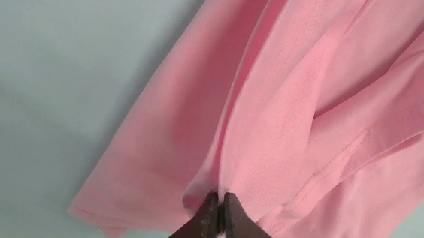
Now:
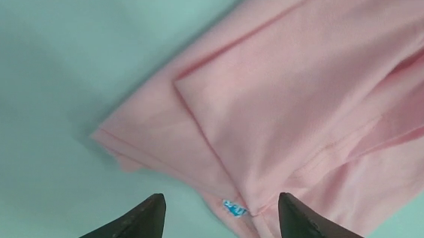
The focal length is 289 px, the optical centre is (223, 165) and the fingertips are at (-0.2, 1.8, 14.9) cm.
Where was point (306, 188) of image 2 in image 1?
[300, 218]
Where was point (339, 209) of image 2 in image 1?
[343, 227]
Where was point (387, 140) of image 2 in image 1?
[378, 153]
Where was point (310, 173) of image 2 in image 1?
[302, 204]
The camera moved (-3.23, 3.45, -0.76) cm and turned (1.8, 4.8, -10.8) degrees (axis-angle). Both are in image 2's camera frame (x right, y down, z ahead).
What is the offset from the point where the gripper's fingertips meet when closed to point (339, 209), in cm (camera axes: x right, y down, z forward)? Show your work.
In image 1: (343, 227)
Lens distortion: small
With the camera's turn undone = (343, 227) rotated by (-1.8, -4.8, 10.8) degrees = (302, 253)
Shift in y = 253 − 209 = 44 px
Pixels from centre = 253 − 165 = 88 px
Depth = (focal length × move down − pixels from centre × move ahead) / shift = (289 × 3.45 − 88 × (-0.76)) / 44 = (997.05 − (-66.88)) / 44 = 1063.93 / 44 = 24.2 cm
Right of the camera = (x − centre x) × depth / focal length = (339 − 223) × 24.2 / 289 = 9.7 cm
Down from the camera = (y − centre y) × depth / focal length = (209 − 165) × 24.2 / 289 = 3.7 cm
From the fingertips = (right, down, depth) − fingertips = (9.7, 3.7, 24.2) − (-0.2, 1.8, 14.9) = (9.9, 1.9, 9.3) cm
Between the fingers? no
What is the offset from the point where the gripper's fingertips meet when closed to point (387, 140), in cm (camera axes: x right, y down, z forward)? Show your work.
In image 1: (378, 153)
Lens distortion: small
With the camera's turn undone = (378, 153) rotated by (-1.8, -4.8, 10.8) degrees = (347, 188)
Shift in y = 188 − 140 = 48 px
Pixels from centre = 188 − 165 = 23 px
Depth = (focal length × move down − pixels from centre × move ahead) / shift = (289 × 3.45 − 23 × (-0.76)) / 48 = (997.05 − (-17.48)) / 48 = 1014.53 / 48 = 21.1 cm
Right of the camera ≈ 12.2 cm
Down from the camera ≈ -1.9 cm
From the fingertips = (right, down, depth) − fingertips = (12.2, -1.9, 21.1) − (-0.2, 1.8, 14.9) = (12.4, -3.7, 6.2) cm
Between the fingers? no
